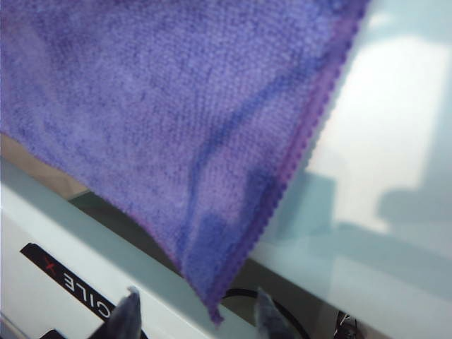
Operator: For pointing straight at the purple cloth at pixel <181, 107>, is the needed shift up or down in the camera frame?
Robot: Up.
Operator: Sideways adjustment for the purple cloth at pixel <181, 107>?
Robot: Left: 0.008 meters.
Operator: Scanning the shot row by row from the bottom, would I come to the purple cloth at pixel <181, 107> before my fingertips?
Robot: No.
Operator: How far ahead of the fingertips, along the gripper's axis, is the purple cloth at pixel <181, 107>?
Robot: About 0.037 meters.
